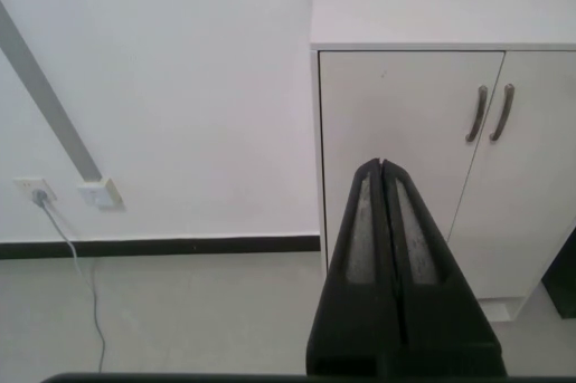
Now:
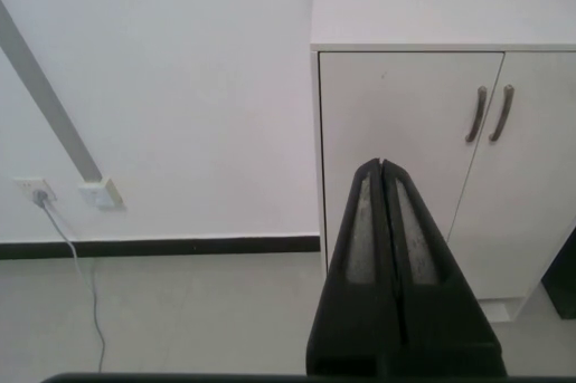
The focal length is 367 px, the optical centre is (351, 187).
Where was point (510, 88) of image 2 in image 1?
[511, 87]
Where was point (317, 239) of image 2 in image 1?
[317, 239]
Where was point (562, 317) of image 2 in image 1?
[562, 317]
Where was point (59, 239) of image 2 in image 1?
[59, 239]
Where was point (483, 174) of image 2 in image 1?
[484, 174]
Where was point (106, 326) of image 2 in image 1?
[106, 326]
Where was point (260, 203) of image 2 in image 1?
[259, 203]
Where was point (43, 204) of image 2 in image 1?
[42, 204]
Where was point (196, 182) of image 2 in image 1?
[196, 182]
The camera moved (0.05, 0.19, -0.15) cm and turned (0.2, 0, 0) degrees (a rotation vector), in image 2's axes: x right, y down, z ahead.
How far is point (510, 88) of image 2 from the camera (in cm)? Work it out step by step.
Same point in image 1: (511, 87)
Lens distortion: small
With the camera's turn undone = (511, 87) rotated by (-0.2, 0, 0) degrees = (511, 88)
Disparity in x = 511 - 510 = 1 px, too small to triangulate
Depth ~ 57.7 cm
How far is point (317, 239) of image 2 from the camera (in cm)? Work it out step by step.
Same point in image 1: (317, 239)
Lens distortion: small
With the camera's turn undone = (317, 239) rotated by (-0.2, 0, 0) degrees = (317, 240)
Disparity in y = 240 - 239 = 1 px, too small to triangulate
Depth ~ 127.0 cm
